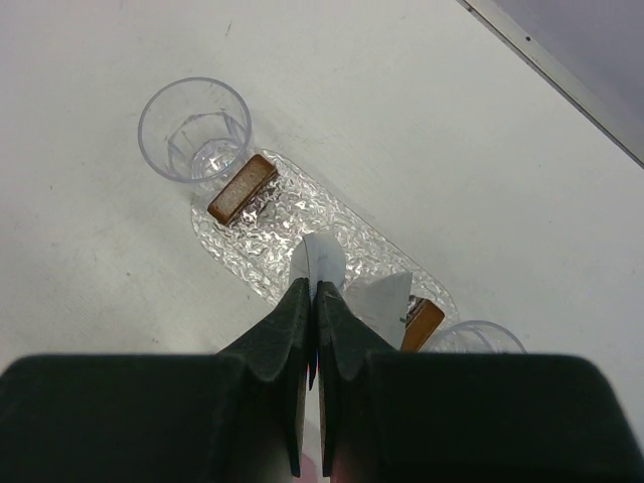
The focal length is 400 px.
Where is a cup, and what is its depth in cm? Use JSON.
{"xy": [195, 126], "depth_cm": 34.5}
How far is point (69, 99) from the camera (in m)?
0.378
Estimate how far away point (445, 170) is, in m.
0.395
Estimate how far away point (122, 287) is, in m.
0.365
